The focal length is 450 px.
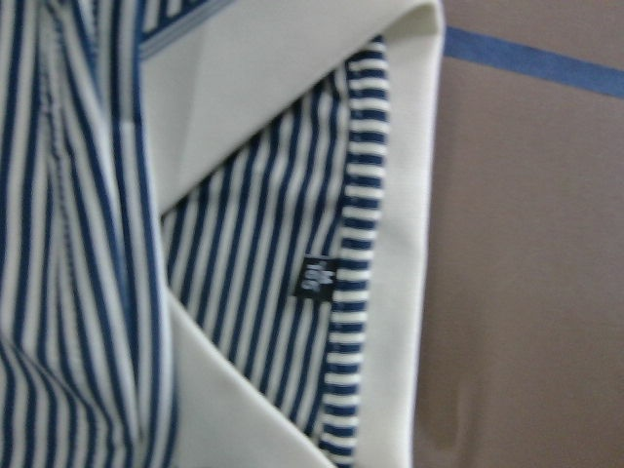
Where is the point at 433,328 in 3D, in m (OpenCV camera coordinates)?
(0.042, 0.033, 0.158)

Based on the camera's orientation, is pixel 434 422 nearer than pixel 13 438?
No

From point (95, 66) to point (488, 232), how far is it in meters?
0.136

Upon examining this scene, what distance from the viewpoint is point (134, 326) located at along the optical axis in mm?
134

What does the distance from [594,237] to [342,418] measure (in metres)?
0.112

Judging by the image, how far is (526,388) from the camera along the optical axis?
0.164 m

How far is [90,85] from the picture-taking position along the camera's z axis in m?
0.127

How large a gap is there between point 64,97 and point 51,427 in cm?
9.8

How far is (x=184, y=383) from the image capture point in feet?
0.458

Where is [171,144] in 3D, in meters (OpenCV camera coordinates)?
(-0.042, -0.026, 0.135)

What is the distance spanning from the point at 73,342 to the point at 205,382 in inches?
1.57

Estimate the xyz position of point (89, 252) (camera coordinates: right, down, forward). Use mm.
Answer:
(-64, 6, 129)

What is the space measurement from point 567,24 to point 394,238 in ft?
0.327

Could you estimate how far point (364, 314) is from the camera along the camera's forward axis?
14.7 cm

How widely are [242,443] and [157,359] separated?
37 millimetres

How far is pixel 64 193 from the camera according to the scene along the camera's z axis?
128 mm

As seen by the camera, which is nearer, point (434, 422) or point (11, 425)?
point (11, 425)

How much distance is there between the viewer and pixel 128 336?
13.3 centimetres

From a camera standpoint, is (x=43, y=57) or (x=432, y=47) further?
(x=432, y=47)

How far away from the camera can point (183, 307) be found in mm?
142

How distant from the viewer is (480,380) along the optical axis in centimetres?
16.2
